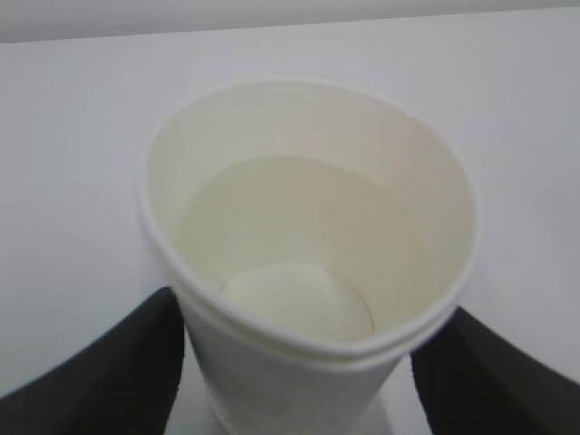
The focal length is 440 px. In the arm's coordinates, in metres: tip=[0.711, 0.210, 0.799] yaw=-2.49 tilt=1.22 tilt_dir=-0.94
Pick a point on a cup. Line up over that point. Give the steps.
Cup: pixel (308, 236)
Going straight down, the gripper lands at: (288, 393)
Gap right in the image ~ 0.004 m
Gap up in the image ~ 0.037 m
Image right, in the arm's axes = (cos(yaw), sin(yaw)) = (cos(-2.49), sin(-2.49)) = (-0.795, -0.606)
Image up, in the arm's axes = (-sin(yaw), cos(yaw)) = (0.606, -0.795)
Move = gap right * image right + gap up * image up = 0.004 * (-0.795, -0.606) + 0.037 * (0.606, -0.795) = (0.019, -0.032) m
New position = tip + move = (0.711, 0.210) + (0.019, -0.032) = (0.730, 0.178) m
Distance to move = sqrt(0.019**2 + (-0.032)**2) = 0.037 m
Lined up before moving (within 0.02 m)? 0.037 >= 0.02, so no
